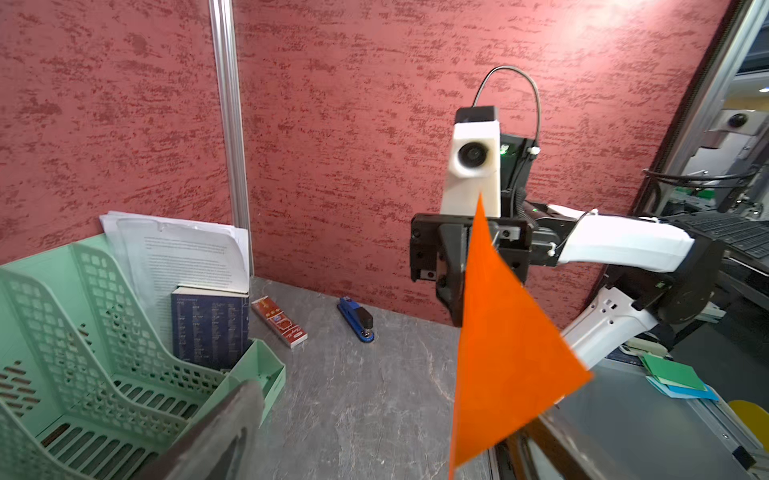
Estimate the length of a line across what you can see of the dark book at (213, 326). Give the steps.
True size ≈ 13.4 cm
Edges: (172, 328), (247, 326)
Size in the image = √((247 - 172)² + (328 - 326)²) = 75 px
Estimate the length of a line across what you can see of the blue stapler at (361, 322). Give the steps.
True size ≈ 14.1 cm
Edges: (344, 296), (373, 339)
Size in the image = √((373 - 344)² + (339 - 296)²) = 52 px
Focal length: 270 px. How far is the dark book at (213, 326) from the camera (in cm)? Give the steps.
Distance from the camera = focal length × true size / size in the image = 270 × 13.4 / 75 = 48.2 cm
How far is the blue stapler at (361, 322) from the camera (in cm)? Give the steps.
Distance from the camera = focal length × true size / size in the image = 270 × 14.1 / 52 = 73.2 cm
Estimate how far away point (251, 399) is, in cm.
8.6
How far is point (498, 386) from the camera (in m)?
0.075
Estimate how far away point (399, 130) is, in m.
0.664
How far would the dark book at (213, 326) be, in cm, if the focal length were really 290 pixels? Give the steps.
Distance from the camera = focal length × true size / size in the image = 290 × 13.4 / 75 = 51.8 cm
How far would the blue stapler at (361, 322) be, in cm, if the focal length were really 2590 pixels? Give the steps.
Distance from the camera = focal length × true size / size in the image = 2590 × 14.1 / 52 = 702.3 cm
